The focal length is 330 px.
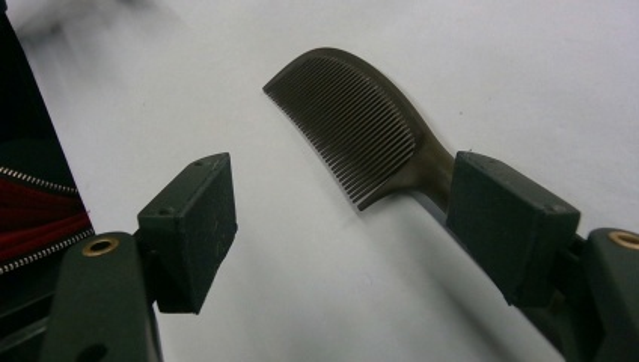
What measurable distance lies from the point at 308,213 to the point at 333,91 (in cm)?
6.8

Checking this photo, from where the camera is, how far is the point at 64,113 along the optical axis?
26.3 centimetres

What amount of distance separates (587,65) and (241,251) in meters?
0.181

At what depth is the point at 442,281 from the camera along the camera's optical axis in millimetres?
127

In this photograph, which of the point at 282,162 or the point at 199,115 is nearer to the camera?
the point at 282,162

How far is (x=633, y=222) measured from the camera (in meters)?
0.116

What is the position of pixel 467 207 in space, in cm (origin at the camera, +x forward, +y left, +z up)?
(9.5, -4.3, -0.8)

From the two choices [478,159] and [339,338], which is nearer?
[478,159]

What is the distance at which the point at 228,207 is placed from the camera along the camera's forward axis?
0.320ft

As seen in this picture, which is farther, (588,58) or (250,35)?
(250,35)

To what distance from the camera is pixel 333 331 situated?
0.132 m

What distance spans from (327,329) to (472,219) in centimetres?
7.5

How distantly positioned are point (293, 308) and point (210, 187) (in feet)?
0.261

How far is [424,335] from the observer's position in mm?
121

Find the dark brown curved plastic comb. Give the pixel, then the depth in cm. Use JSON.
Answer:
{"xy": [354, 128], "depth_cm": 16.3}

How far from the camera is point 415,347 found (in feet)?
0.395

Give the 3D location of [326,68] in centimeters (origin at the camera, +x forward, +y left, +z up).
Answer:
(18.6, -0.4, 6.4)

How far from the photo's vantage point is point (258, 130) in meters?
0.190
